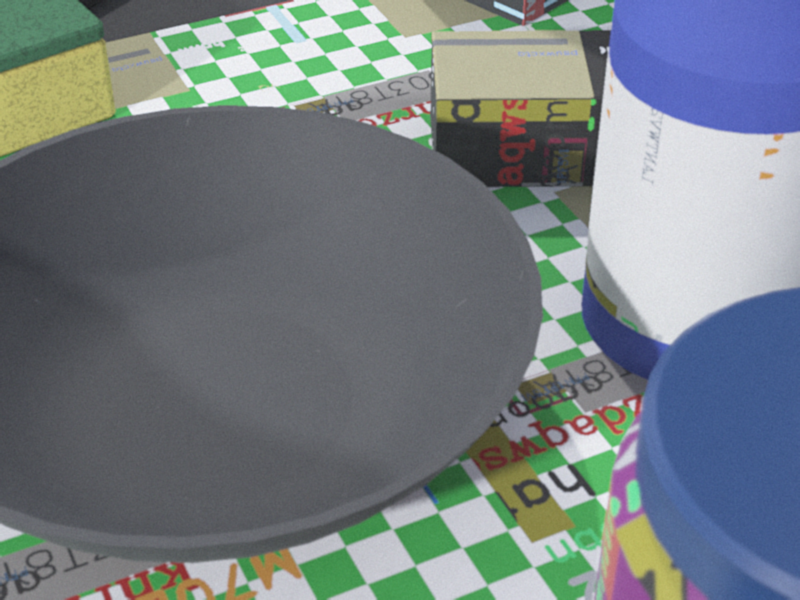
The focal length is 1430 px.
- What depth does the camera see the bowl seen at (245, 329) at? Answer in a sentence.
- The bowl seen at (245, 329) is at a depth of 39.9 cm.
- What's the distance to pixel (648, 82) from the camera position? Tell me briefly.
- By my estimate, pixel (648, 82) is 33.9 cm from the camera.
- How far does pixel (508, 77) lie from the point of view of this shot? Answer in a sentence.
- The estimated depth of pixel (508, 77) from the camera is 44.5 cm.
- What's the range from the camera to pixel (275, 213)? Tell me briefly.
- The distance from the camera to pixel (275, 213) is 41.7 cm.
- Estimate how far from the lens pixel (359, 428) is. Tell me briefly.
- Pixel (359, 428) lies at roughly 37.0 cm from the camera.
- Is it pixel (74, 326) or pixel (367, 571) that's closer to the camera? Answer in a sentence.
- Between pixel (367, 571) and pixel (74, 326), the nearer to the camera turns out to be pixel (367, 571).
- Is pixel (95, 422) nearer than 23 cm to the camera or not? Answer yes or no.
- no
